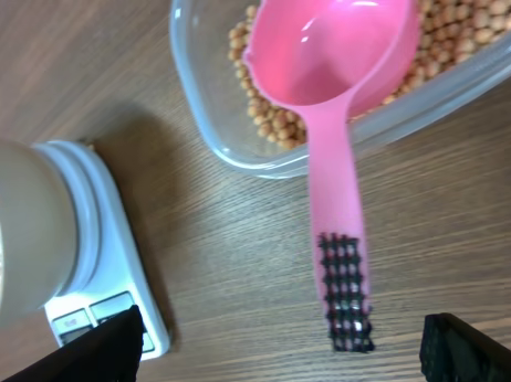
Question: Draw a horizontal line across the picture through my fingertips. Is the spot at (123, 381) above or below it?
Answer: below

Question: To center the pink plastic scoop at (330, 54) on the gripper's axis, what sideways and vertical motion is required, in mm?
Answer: 19 mm to the right and 63 mm up

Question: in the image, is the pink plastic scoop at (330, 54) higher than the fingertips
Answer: yes

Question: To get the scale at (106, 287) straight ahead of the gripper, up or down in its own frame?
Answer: down

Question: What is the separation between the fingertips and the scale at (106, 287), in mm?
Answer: 270 mm

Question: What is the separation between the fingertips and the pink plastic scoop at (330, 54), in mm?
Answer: 128 mm

